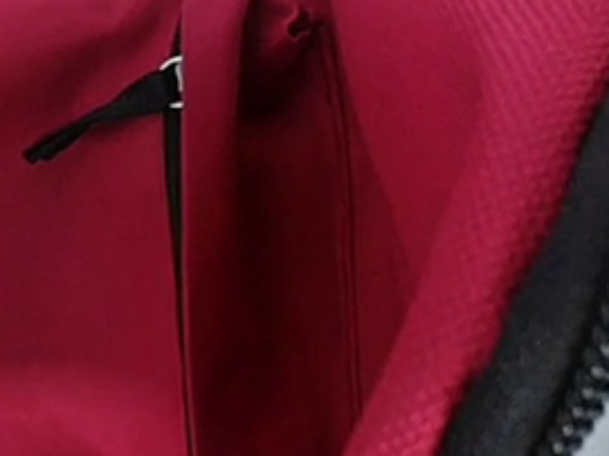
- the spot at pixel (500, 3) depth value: 102 mm
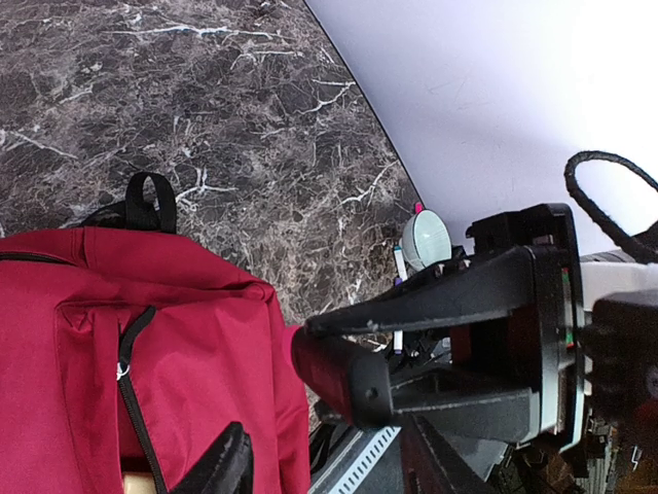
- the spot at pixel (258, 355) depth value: 293 mm
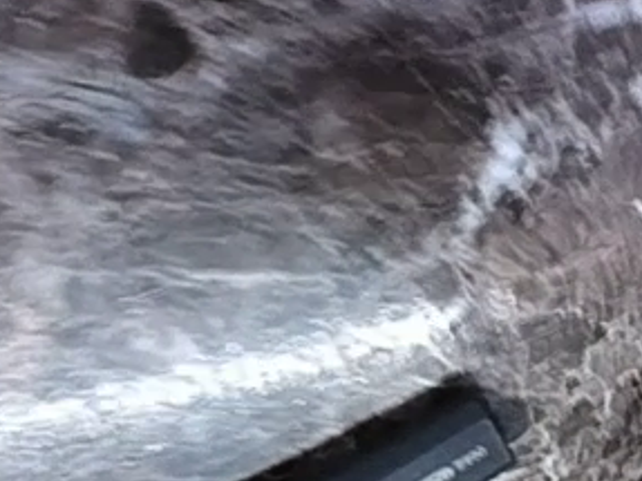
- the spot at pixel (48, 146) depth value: 156 mm
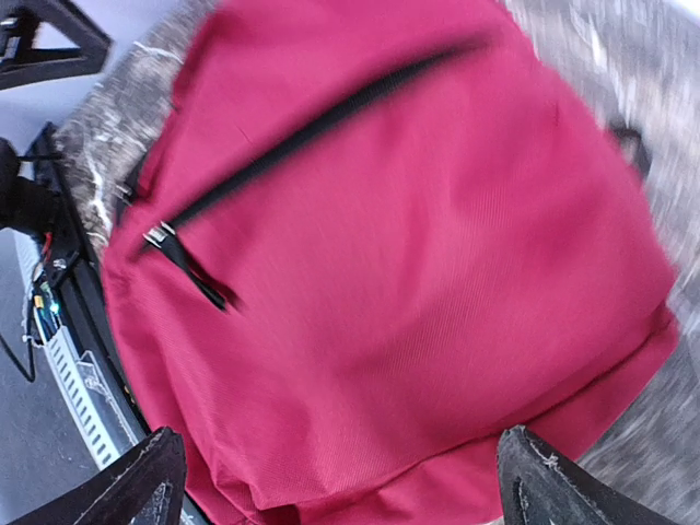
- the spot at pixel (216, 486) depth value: 171 mm
